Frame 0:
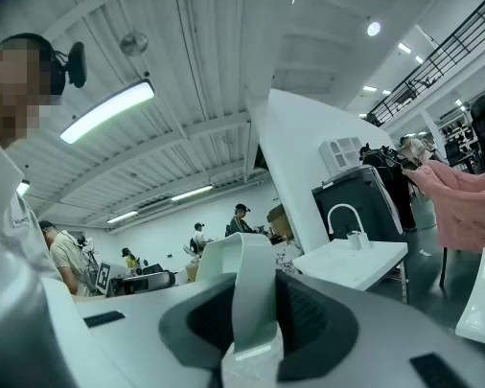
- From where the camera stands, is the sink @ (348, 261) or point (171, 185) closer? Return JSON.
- {"result": "sink @ (348, 261)"}
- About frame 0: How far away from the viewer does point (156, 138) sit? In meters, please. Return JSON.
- {"result_m": 2.02}
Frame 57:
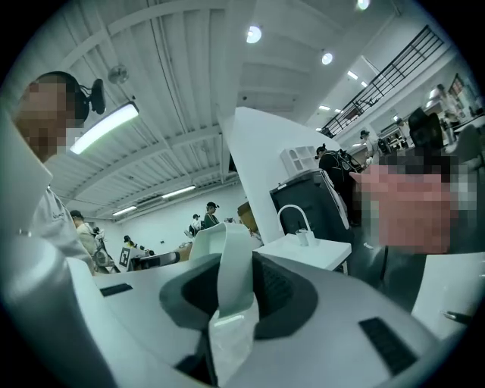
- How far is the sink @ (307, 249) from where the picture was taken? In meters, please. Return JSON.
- {"result_m": 0.68}
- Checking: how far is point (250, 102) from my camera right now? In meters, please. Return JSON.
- {"result_m": 4.32}
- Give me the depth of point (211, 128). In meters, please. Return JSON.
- {"result_m": 1.92}
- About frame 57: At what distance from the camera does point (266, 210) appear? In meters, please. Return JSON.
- {"result_m": 1.37}
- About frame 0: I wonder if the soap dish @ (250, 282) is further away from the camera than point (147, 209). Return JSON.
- {"result": false}
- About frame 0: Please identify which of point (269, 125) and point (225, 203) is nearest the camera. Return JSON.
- {"result": "point (269, 125)"}
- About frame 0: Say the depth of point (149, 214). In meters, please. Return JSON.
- {"result_m": 4.31}
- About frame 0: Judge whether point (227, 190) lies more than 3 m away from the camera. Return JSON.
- {"result": true}
